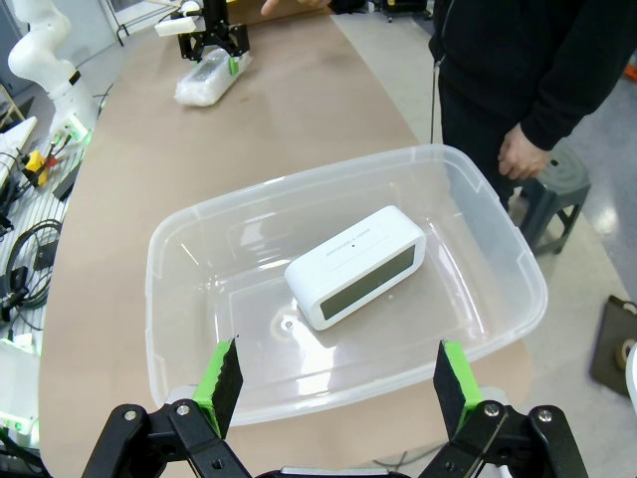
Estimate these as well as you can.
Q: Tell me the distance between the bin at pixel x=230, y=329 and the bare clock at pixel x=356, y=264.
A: 0.159m
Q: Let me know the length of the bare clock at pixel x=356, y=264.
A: 0.132m
